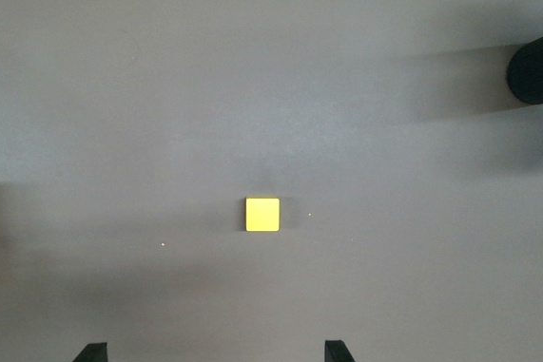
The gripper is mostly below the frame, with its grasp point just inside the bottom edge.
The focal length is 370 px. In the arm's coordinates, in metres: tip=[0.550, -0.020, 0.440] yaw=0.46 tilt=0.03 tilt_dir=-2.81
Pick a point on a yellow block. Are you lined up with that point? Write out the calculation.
Yellow block: pixel (262, 215)
Spot straight below the gripper: (241, 220)
Gap right in the image ≈ 0.034 m
Gap up in the image ≈ 0.012 m
Image right, in the arm's axes = (cos(yaw), sin(yaw)) = (cos(0.46), sin(0.46)) = (0.896, 0.444)
Image up, in the arm's axes = (-sin(yaw), cos(yaw)) = (-0.444, 0.896)
Move = gap right · image right + gap up · image up = 0.034 · (0.896, 0.444) + 0.012 · (-0.444, 0.896) = (0.025, 0.026) m
New position = tip + move = (0.550, -0.020) + (0.025, 0.026) = (0.575, 0.006) m
Distance to move = √(0.025² + 0.026²) = 0.036 m
Lined up (within 0.02 m)? 0.036 ≥ 0.02, so no
